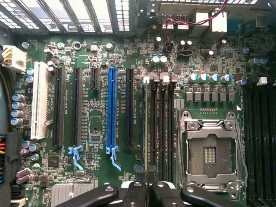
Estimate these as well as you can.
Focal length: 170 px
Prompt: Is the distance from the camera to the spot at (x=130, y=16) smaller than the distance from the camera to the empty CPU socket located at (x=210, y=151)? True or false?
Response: true

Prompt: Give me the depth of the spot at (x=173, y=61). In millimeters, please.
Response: around 209 mm

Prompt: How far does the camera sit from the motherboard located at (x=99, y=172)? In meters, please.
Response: around 0.20 m

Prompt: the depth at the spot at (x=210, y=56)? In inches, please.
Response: around 8 in

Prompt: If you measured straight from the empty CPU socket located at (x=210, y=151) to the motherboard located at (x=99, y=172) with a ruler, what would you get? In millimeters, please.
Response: around 133 mm

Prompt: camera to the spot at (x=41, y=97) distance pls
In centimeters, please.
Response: around 19 cm

